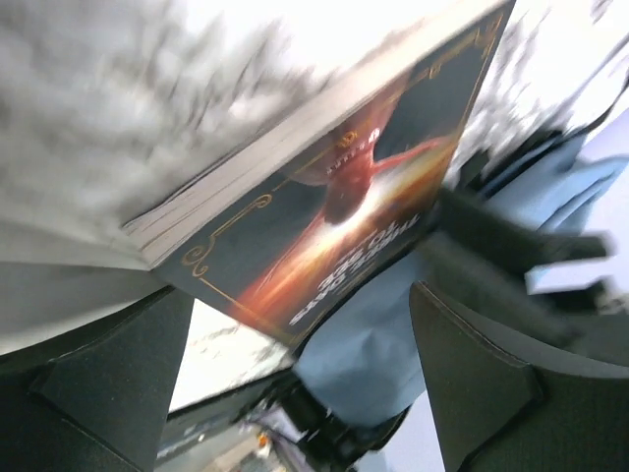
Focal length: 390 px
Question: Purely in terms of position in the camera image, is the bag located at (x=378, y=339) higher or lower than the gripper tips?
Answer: In the camera image, the bag located at (x=378, y=339) appears lower than the gripper tips.

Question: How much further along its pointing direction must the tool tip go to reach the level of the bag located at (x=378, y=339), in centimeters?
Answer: About 6.6 cm along the axis.

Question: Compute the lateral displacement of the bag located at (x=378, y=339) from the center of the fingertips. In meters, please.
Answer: Estimate: 0.059 m right.

